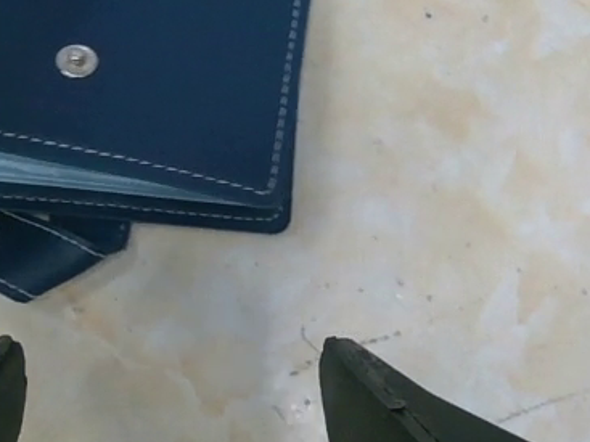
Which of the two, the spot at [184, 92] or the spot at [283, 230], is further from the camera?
The spot at [283, 230].
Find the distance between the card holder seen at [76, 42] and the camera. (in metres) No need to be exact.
0.15 meters.
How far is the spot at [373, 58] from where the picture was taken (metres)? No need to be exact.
0.20 meters.
